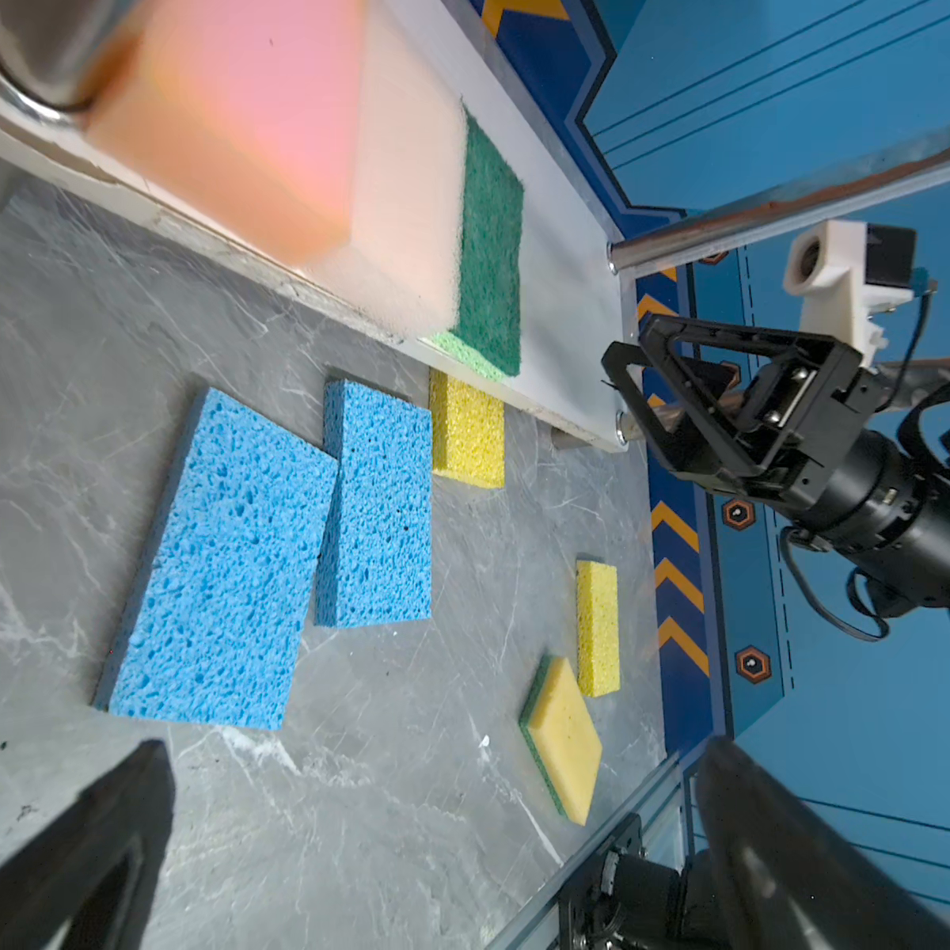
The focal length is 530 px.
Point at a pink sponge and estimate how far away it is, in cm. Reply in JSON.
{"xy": [227, 107], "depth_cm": 14.4}
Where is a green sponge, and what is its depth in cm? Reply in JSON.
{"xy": [480, 341], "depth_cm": 26.5}
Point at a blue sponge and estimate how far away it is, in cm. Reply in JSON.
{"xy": [206, 651], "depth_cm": 20.9}
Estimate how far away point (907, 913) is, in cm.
5.9
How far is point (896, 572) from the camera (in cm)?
27.0
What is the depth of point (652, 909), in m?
0.465
